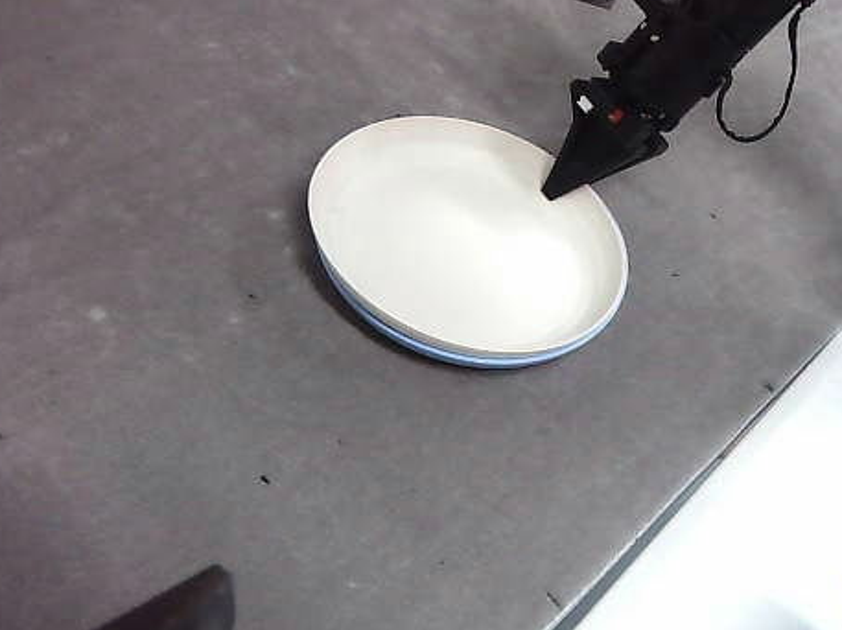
**Question:** With respect to the gripper, is the white plate at <435, 227> located on the left or on the right?
**Answer:** left

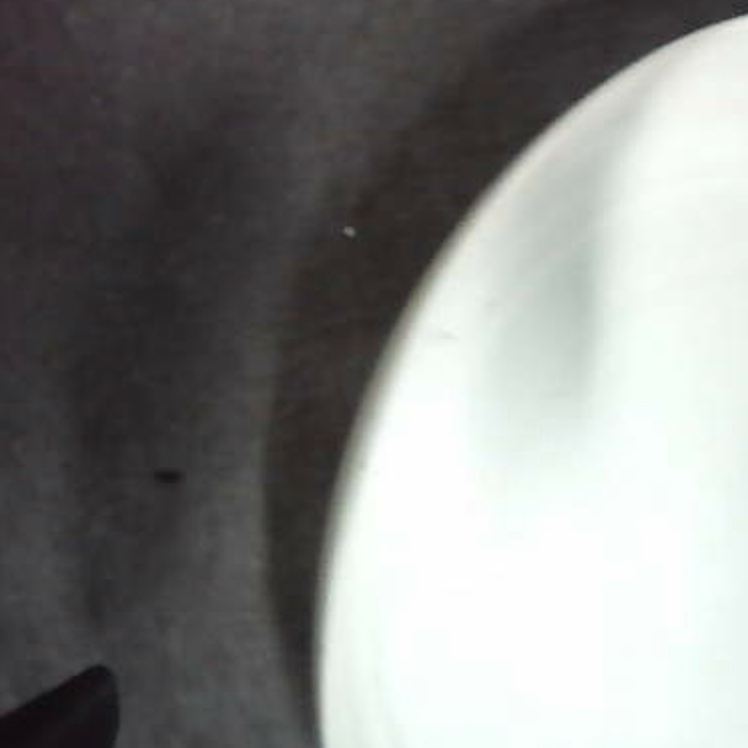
**Question:** With respect to the gripper, is the white plate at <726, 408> located on the left or on the right?
**Answer:** right

